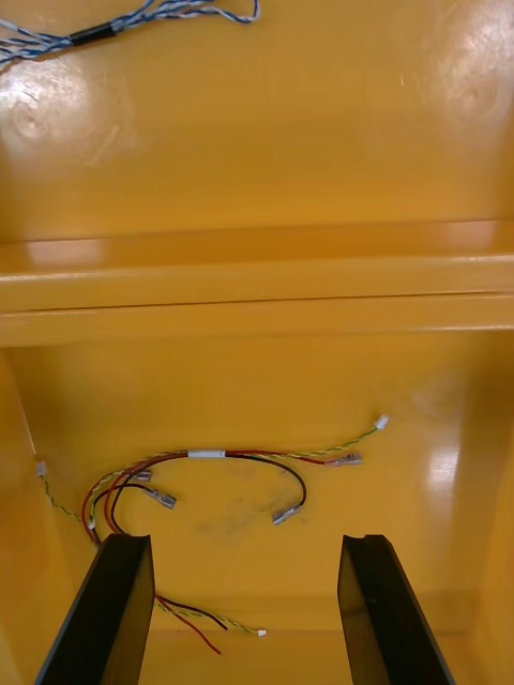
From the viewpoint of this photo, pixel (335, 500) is 10.8 in away.
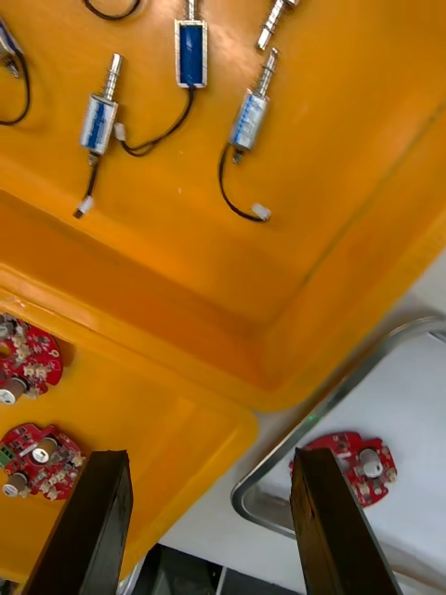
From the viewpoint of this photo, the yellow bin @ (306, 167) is 8.9 in away.
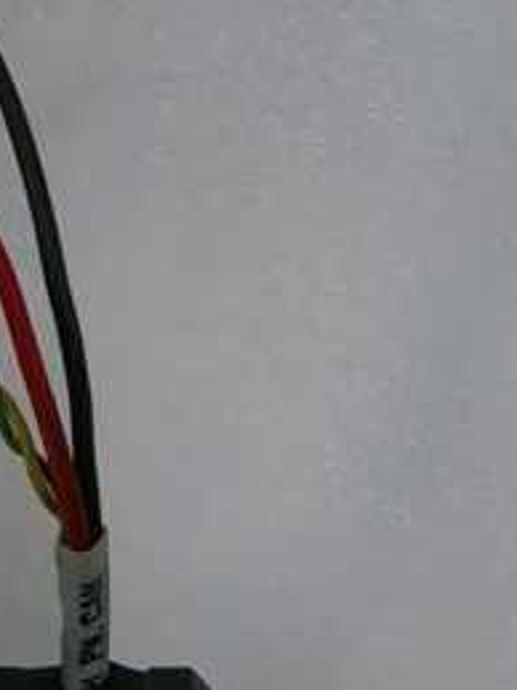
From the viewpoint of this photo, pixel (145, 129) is 5.7 in away.
